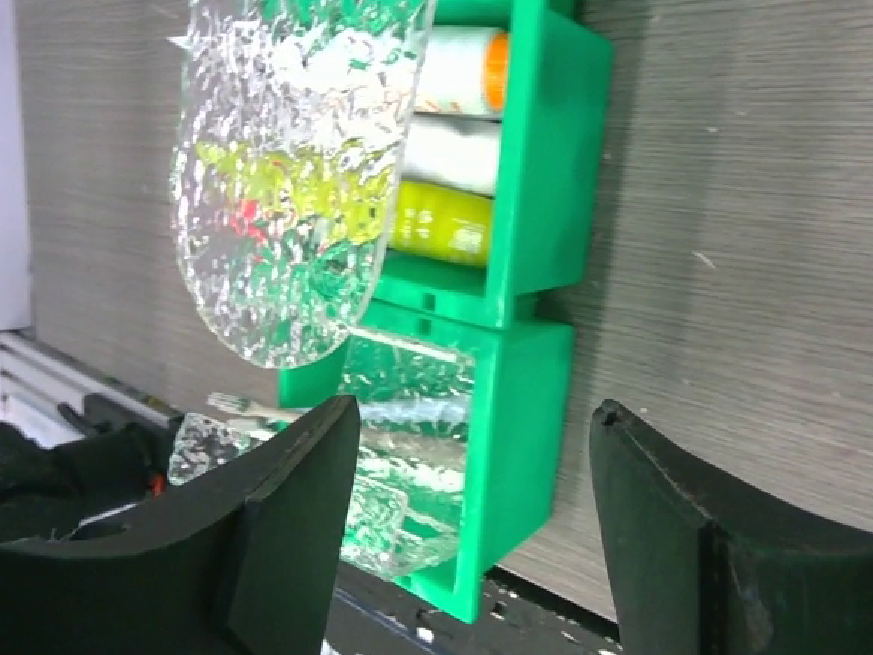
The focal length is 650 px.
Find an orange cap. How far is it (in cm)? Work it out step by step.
Position in the image: (497, 54)
Edge pixels: (492, 107), (498, 34)
Size in pixels = √((498 − 492)² + (107 − 34)²) = 73 px
Physical size ≈ 2.5 cm
Depth = focal length × physical size / size in pixels = 650 × 2.5 / 73 = 22.3 cm
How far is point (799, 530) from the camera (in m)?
0.072
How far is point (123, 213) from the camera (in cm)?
51.8
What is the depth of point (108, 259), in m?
0.542
